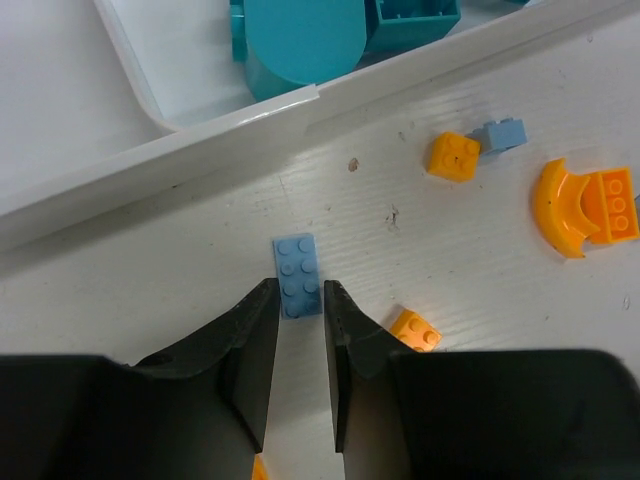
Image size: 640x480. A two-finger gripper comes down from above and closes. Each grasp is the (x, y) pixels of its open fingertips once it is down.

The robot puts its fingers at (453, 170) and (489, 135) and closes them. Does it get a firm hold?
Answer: No

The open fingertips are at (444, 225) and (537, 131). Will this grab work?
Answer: No

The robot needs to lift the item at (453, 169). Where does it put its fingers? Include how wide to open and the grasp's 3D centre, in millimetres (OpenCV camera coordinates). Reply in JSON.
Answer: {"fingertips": [[460, 104], [481, 203]], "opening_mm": 42, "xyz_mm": [63, -39, 164]}

